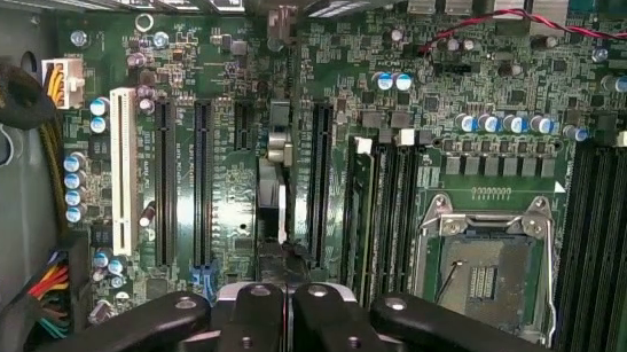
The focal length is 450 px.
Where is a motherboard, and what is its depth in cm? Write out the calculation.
Location: (412, 164)
Opposite edges: (65, 150), (618, 196)
Apparent span = √((618 − 65)² + (196 − 150)²) = 555 px
Physical span ≈ 30.0 cm
Distance = focal length × physical span ÷ apparent span = 450 × 30.0 ÷ 555 = 24.3 cm
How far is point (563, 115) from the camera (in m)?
0.239
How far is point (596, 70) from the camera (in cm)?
23.6
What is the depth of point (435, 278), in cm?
25.0
